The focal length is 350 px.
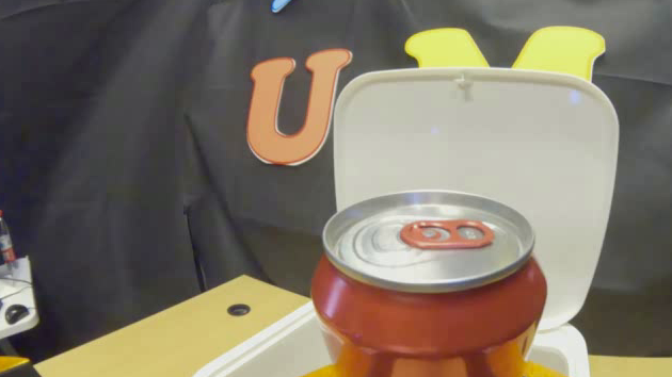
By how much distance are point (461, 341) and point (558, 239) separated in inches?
6.03

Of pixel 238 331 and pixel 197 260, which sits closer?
pixel 238 331

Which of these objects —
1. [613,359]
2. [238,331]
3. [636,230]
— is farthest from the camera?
[238,331]

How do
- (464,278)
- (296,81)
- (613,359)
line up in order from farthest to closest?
(296,81) > (613,359) > (464,278)

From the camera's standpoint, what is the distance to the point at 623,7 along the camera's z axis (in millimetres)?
327

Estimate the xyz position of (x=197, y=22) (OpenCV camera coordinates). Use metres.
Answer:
(-0.532, -0.644, 0.984)

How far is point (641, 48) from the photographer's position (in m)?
0.320

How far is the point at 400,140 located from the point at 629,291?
48.0 cm

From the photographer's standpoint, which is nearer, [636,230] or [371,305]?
[371,305]

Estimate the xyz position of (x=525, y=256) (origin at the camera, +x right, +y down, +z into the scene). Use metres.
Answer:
(0.045, 0.018, 0.071)

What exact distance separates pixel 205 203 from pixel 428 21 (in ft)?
2.728

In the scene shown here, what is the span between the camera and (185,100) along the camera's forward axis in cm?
101.9

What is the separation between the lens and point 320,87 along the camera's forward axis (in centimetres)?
72.8

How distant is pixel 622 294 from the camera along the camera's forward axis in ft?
1.206

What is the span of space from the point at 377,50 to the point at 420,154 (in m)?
0.512

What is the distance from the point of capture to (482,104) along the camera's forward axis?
0.602 feet

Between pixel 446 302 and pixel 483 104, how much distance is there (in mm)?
157

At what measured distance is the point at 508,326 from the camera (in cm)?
6.5

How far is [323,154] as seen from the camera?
28.71 inches

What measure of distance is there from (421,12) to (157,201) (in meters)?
0.951

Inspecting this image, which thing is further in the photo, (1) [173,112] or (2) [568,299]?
(1) [173,112]

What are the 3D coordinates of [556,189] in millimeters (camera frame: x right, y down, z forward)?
(127, -2, 168)

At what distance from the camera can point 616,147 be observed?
0.140 meters
